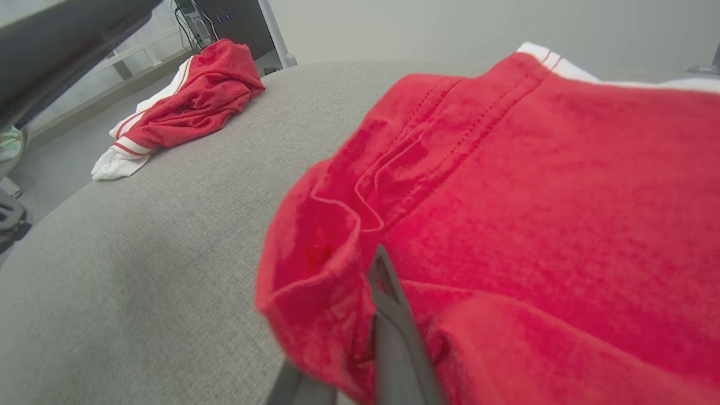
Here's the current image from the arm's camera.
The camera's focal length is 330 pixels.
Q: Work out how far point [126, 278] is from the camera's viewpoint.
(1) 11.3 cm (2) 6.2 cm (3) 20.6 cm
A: 3
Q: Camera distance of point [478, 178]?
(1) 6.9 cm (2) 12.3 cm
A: 2
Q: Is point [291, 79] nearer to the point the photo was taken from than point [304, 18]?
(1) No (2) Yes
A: 2
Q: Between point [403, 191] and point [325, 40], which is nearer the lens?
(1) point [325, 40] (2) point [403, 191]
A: 2
